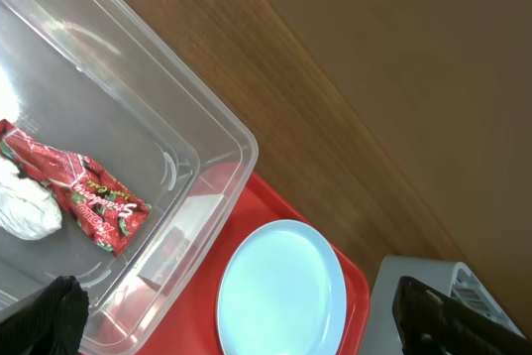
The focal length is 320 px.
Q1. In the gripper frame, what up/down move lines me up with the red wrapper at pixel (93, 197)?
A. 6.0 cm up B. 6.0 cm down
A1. B.

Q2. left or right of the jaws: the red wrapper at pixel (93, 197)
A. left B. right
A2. A.

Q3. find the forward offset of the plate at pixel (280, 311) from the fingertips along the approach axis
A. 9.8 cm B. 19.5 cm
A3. B.

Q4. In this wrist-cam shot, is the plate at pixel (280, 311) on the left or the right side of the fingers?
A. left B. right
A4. B.

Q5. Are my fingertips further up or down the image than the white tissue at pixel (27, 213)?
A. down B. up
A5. A.

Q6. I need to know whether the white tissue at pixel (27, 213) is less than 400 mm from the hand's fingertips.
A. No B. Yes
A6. B.

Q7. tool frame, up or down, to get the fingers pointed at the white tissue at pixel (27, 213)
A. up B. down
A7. B.

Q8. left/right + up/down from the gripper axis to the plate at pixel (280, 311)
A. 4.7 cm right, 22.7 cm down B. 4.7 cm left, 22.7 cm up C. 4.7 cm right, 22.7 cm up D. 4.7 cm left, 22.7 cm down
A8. A.

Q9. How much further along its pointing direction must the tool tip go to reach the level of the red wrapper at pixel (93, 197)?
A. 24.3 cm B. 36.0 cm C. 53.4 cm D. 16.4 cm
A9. D.

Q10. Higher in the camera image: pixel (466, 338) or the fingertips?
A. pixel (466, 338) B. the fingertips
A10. B.

